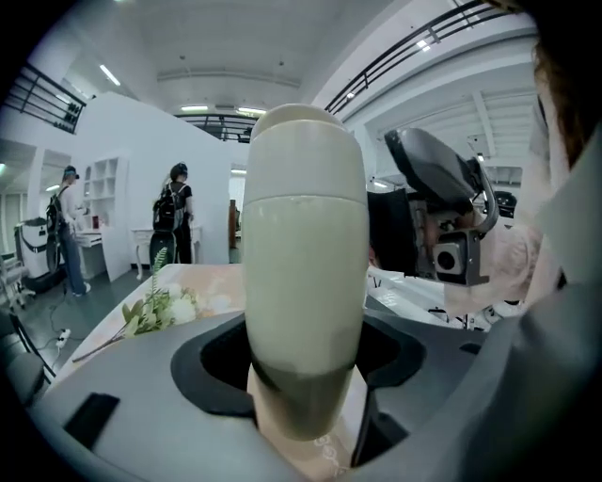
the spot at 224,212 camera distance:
2.10 meters
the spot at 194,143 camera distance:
1.67 meters
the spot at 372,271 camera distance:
1.74 meters
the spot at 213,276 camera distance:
0.49 meters
